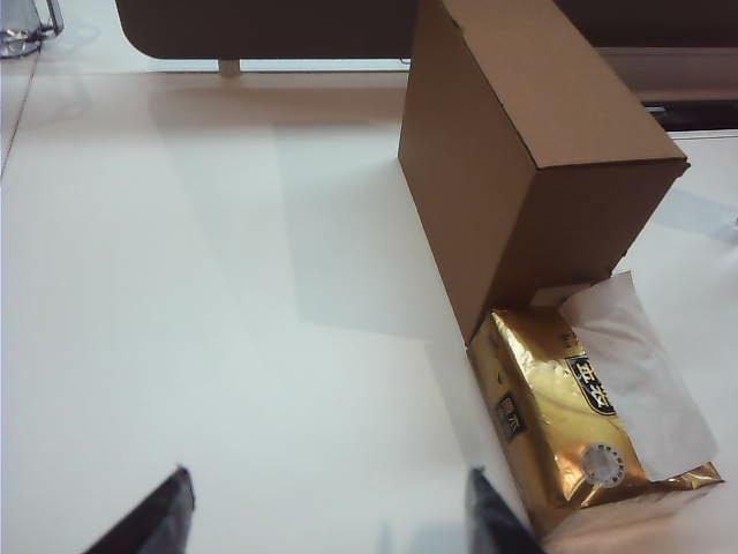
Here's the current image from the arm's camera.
### Which side of the tissue pack is its near side to the gripper, right or left, as the camera sees it?
left

### Would the tissue pack get closer to the centre if the camera's view shifted right?
yes

